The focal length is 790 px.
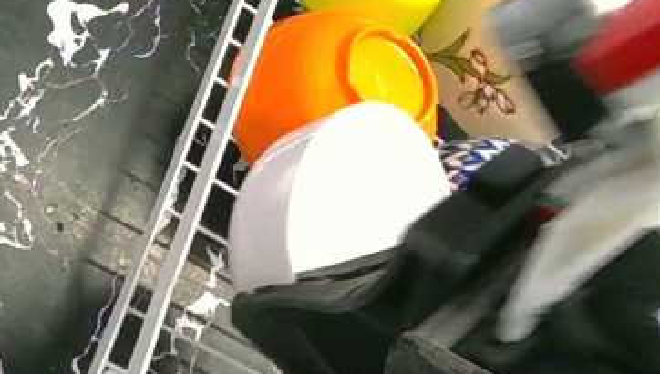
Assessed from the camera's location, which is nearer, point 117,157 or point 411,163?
point 411,163

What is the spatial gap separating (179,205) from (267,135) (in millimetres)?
68

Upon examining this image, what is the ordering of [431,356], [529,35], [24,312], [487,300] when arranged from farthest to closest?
[24,312] → [487,300] → [529,35] → [431,356]

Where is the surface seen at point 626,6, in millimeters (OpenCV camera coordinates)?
(48, -30, 148)

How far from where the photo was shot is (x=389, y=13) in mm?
454

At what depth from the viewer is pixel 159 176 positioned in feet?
1.361

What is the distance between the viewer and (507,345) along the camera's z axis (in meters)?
0.178

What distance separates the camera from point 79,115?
39.7 centimetres

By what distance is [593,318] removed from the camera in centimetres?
19.0

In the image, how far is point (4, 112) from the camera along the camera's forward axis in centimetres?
37.2

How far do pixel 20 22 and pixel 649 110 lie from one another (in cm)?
33.4

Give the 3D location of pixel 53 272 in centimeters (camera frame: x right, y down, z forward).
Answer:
(-13.2, 4.0, 36.0)

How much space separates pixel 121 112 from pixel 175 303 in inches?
4.20

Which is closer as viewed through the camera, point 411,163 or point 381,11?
point 411,163

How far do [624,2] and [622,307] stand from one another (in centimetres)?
7.4

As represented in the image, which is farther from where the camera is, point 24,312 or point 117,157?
point 117,157

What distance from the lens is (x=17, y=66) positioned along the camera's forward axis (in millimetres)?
384

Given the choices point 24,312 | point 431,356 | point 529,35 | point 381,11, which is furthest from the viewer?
point 381,11

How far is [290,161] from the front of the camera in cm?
28.1

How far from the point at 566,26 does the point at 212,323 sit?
29.0 centimetres

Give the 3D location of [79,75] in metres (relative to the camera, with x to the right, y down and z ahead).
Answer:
(-0.132, -0.059, 0.404)

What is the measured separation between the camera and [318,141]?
0.284 metres
